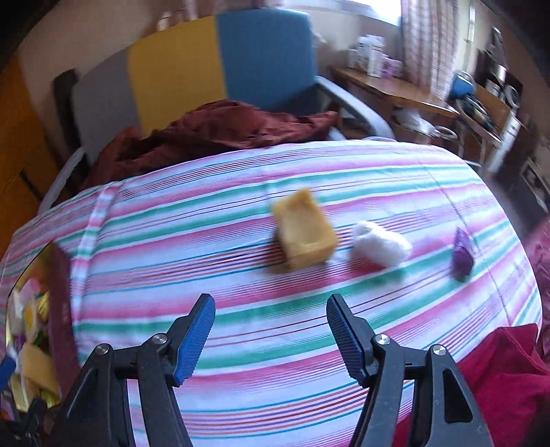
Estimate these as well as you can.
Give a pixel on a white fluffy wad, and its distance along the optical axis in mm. (379, 248), 209 millimeters
